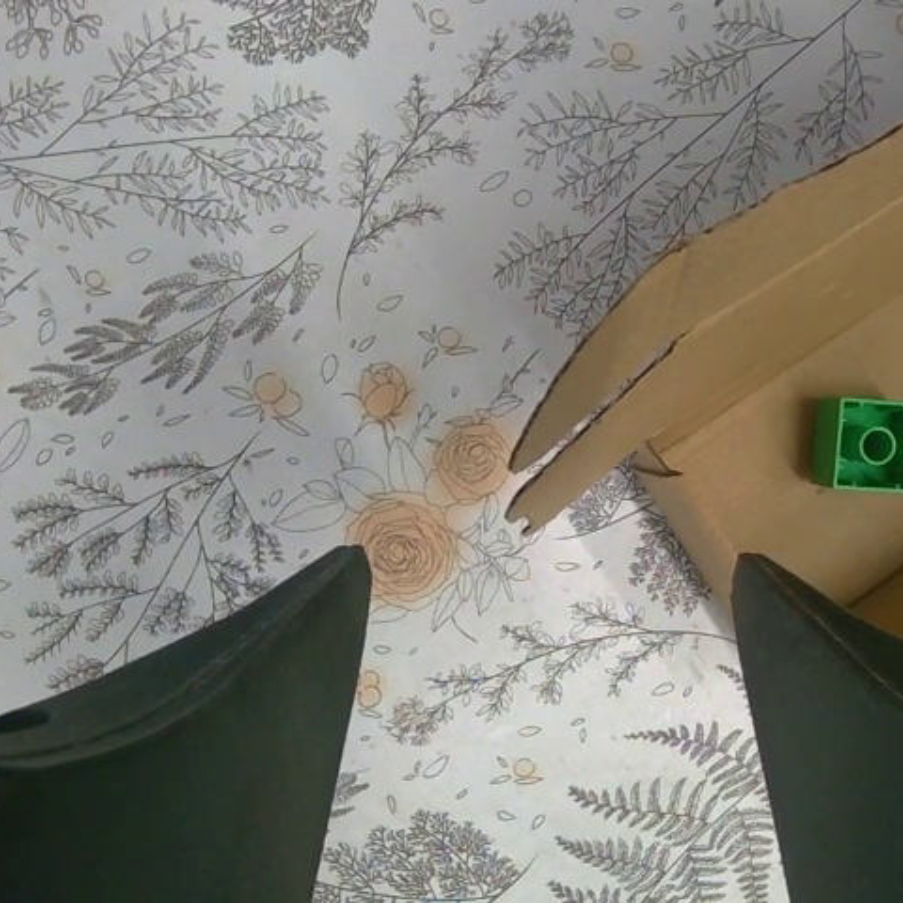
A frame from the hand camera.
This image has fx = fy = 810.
Coming at the green cube @ [870, 431] from the side nearest the gripper: is that from the left or right in the image? Format: JSON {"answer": "left"}
If this photo were rotated a quarter turn clockwise, which part would the green cube @ [870, 431] end up in, top or bottom? Format: JSON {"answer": "bottom"}
